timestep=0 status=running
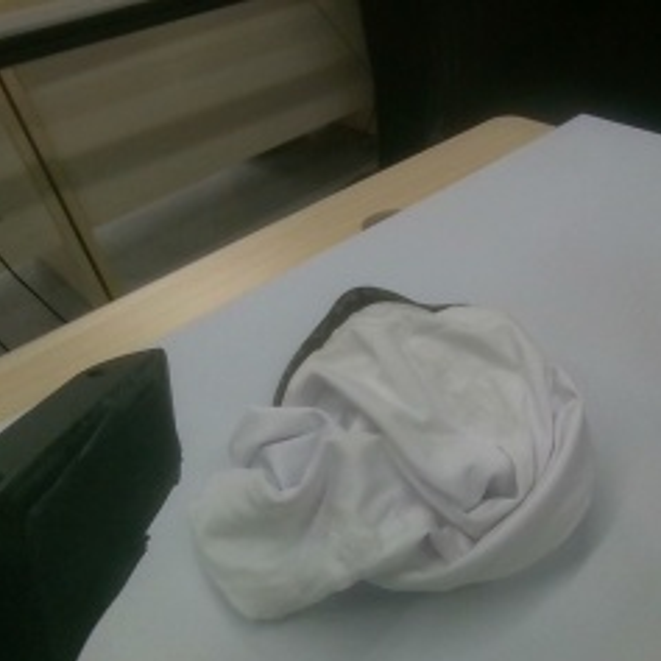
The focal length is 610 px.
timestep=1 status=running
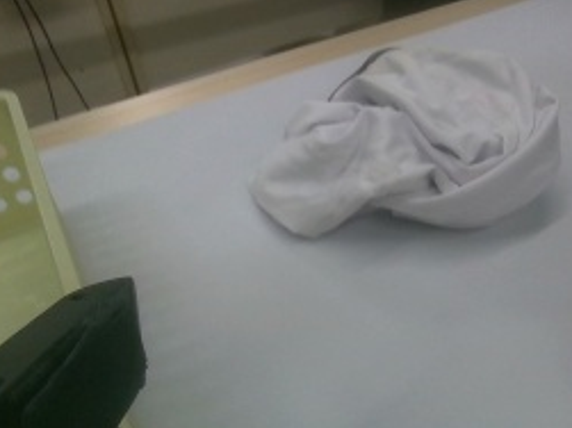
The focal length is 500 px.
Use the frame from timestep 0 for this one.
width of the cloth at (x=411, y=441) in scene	16 centimeters.
